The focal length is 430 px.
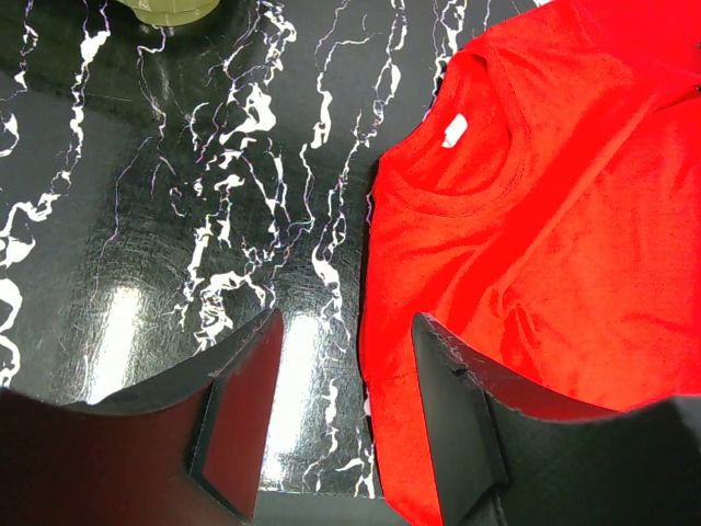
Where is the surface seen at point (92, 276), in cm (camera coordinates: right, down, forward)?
(-18.3, 0.7, 29.7)

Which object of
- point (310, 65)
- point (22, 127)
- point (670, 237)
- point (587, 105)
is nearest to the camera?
point (22, 127)

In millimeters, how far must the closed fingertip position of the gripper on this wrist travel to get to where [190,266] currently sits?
208

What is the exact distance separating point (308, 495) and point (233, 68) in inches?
13.65

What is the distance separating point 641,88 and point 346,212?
1.237ft

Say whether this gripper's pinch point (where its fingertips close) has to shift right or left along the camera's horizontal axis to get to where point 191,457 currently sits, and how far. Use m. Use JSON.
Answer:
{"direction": "left", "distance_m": 0.024}

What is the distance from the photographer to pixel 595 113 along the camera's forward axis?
44.3 centimetres

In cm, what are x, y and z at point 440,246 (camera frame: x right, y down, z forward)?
(7.9, -1.9, 38.1)

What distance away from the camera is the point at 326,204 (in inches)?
14.06

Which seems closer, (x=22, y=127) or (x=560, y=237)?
(x=22, y=127)

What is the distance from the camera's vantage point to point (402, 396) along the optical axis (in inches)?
14.15

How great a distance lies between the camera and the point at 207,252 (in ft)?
1.061

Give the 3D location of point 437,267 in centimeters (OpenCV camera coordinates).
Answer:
(7.6, 0.1, 38.0)

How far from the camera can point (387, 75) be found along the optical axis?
38.5cm

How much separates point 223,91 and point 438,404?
313 millimetres

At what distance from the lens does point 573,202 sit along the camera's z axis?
42.3cm

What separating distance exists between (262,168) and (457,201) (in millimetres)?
174

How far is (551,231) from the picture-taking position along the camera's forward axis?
426 millimetres

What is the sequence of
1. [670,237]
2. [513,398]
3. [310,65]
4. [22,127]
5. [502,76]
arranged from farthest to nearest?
[670,237], [502,76], [310,65], [22,127], [513,398]

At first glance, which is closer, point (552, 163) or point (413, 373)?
point (413, 373)

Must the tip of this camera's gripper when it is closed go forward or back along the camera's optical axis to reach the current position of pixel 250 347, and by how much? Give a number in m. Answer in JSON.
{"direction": "back", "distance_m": 0.044}

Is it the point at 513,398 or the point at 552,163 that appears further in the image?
the point at 552,163

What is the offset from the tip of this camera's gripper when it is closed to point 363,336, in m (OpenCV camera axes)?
(0.011, 0.039, 0.206)

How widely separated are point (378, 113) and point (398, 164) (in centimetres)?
5.0

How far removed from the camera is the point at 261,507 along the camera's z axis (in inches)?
12.84

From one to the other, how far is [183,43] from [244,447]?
33.3cm

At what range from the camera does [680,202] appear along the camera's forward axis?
1.615 feet
